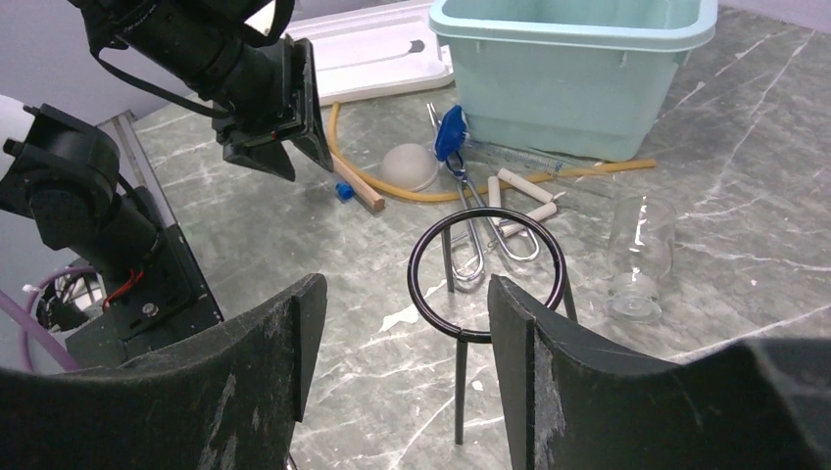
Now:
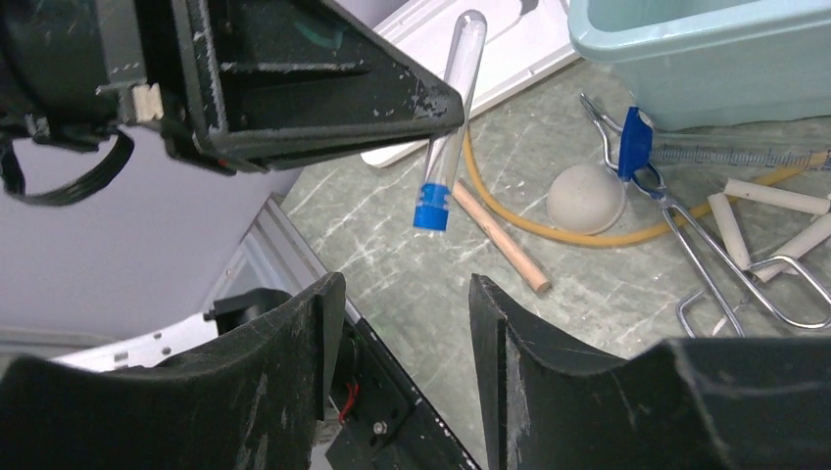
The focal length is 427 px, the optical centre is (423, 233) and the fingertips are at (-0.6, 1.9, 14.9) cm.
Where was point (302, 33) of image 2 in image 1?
out of view
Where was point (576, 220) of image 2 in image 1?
[397, 179]
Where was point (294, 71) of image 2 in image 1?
out of view
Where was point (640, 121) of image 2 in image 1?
[458, 115]
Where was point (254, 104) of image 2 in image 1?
out of view
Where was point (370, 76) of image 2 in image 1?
out of view
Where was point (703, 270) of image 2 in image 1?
[472, 226]
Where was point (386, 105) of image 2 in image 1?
out of view
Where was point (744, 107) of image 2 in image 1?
[522, 125]
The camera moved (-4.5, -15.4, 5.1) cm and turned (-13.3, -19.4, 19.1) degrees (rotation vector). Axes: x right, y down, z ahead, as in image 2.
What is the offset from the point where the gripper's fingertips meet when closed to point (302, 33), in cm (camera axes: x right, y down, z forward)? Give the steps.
Same point in image 1: out of view, so can't triangulate
Depth ≈ 14.3 cm
Right of the camera = (x − centre x) × depth / focal length = (302 − 423) × 14.3 / 427 = -4.1 cm
Down from the camera = (y − centre y) × depth / focal length = (33 − 233) × 14.3 / 427 = -6.7 cm
From the fingertips = (right, down, depth) − fingertips = (-4.1, -6.7, 14.3) − (-0.6, 1.9, 14.9) = (-3.5, -8.6, -0.6) cm
Between the fingers? no
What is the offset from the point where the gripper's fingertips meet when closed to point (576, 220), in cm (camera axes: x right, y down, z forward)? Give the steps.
Same point in image 1: (397, 179)
Lens distortion: small
Corrected for the turn = (397, 179) rotated by (13.3, 19.4, -19.1) degrees = (509, 58)
Disparity in y = 58 − 220 = -162 px
Pixels from centre = 58 − 233 = -175 px
Depth = (focal length × move down − pixels from centre × move ahead) / disparity = (427 × (-15.4) − (-175) × 5.1) / (-162) = (-6575.8 − (-892.5)) / (-162) = -5683.3 / (-162) = 35.1 cm
Right of the camera = (x − centre x) × depth / focal length = (576 − 423) × 35.1 / 427 = 12.6 cm
Down from the camera = (y − centre y) × depth / focal length = (220 − 233) × 35.1 / 427 = -1.1 cm
From the fingertips = (right, down, depth) − fingertips = (12.6, -1.1, 35.1) − (-0.6, 1.9, 14.9) = (13.2, -3.0, 20.2) cm
Between the fingers? no
